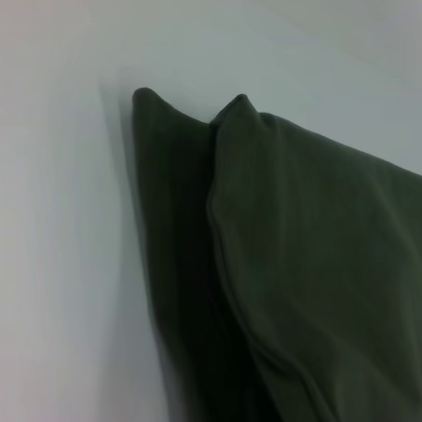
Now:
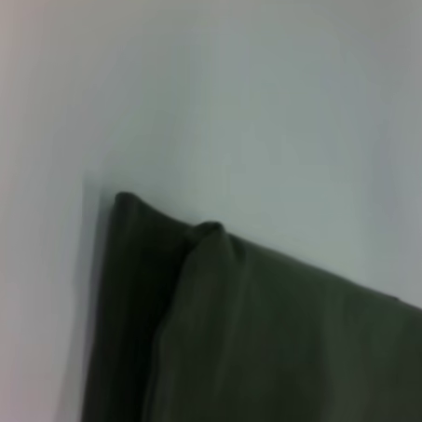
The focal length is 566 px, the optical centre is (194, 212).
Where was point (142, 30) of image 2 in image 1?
[97, 118]
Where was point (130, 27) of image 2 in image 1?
[80, 119]
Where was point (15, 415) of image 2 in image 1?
out of view
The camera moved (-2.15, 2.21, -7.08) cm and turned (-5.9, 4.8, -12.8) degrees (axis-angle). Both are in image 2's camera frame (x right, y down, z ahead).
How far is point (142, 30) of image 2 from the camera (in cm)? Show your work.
In image 1: (97, 118)
Lens distortion: small
With the camera's turn undone = (97, 118) rotated by (5.9, -4.8, 12.8) degrees = (76, 30)
Shift in x = 76 - 142 = -66 px
Pixels from centre = 76 - 194 = -118 px
Depth = (focal length · move right - pixels from centre · move ahead) / shift = (566 · (-2.15) - (-118) · (-7.08)) / (-66) = (-1216.9 - 835.44) / (-66) = -2052.34 / (-66) = 31.1 cm
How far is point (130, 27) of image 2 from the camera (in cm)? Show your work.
In image 1: (80, 119)
Lens distortion: small
With the camera's turn undone = (80, 119) rotated by (5.9, -4.8, 12.8) degrees = (58, 26)
Shift in x = 58 - 130 = -72 px
Pixels from centre = 58 - 194 = -136 px
Depth = (focal length · move right - pixels from centre · move ahead) / shift = (566 · (-2.15) - (-136) · (-7.08)) / (-72) = (-1216.9 - 962.88) / (-72) = -2179.78 / (-72) = 30.3 cm
